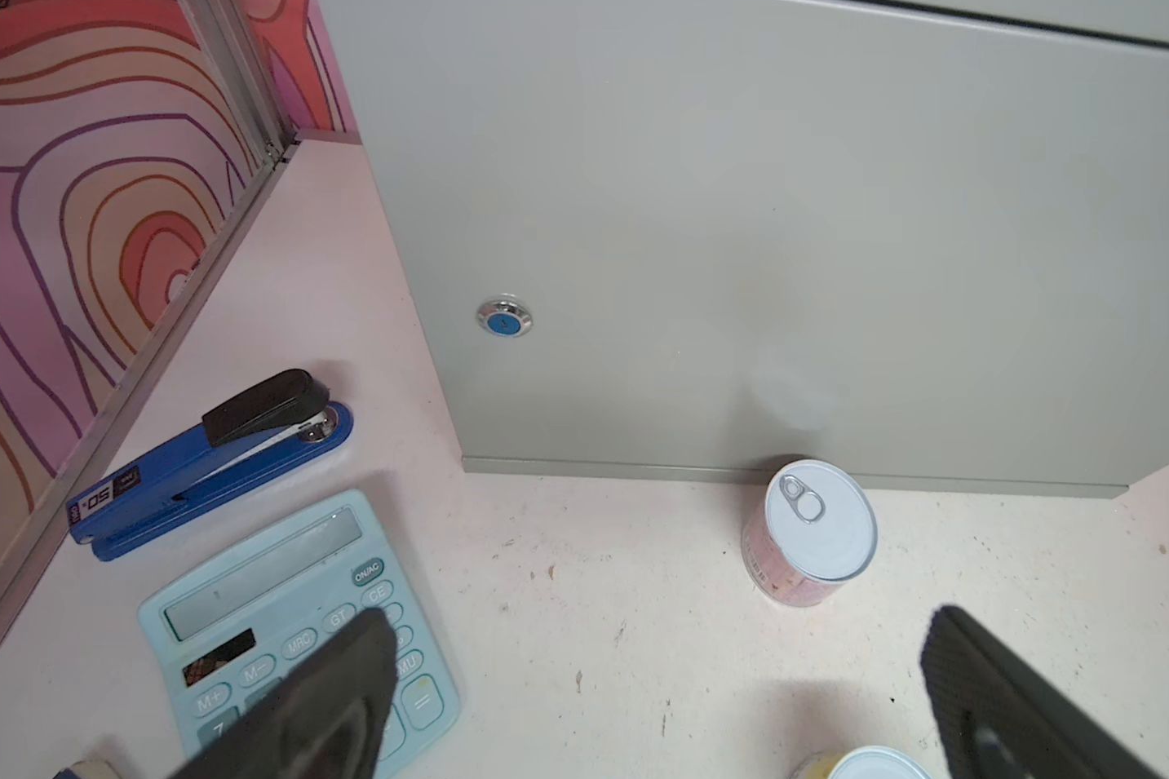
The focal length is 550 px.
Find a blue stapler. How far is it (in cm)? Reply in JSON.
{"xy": [276, 425], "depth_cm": 35.7}
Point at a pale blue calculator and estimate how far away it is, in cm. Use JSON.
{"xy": [238, 621], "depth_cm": 30.6}
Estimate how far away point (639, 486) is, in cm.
41.3
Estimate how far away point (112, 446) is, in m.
0.42
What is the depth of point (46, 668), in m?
0.30
